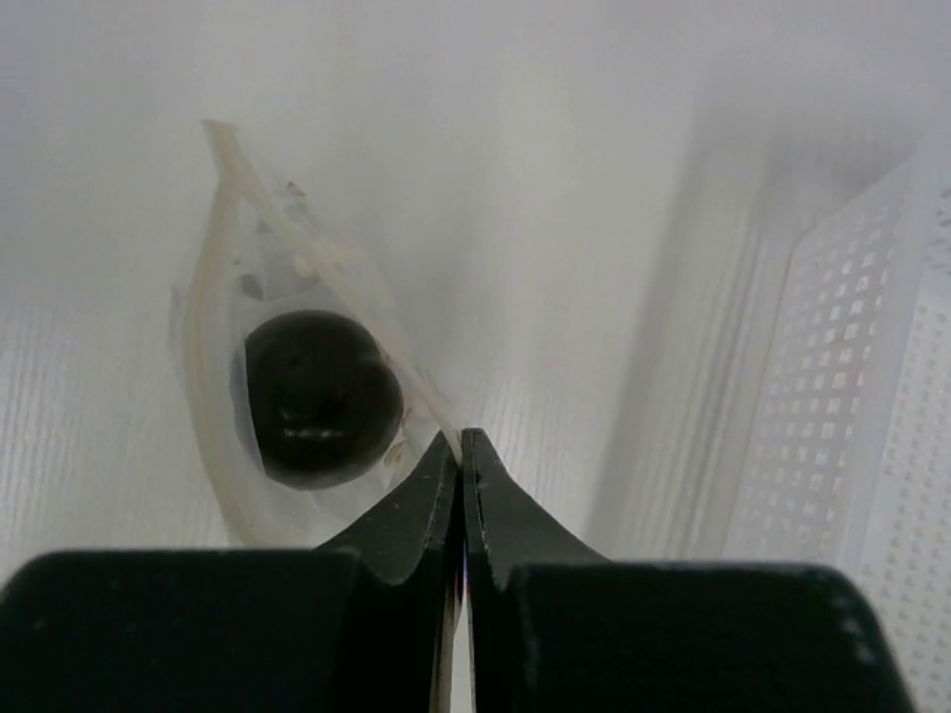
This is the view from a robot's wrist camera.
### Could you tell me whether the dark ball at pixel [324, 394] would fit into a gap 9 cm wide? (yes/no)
yes

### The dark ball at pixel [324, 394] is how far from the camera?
195 mm

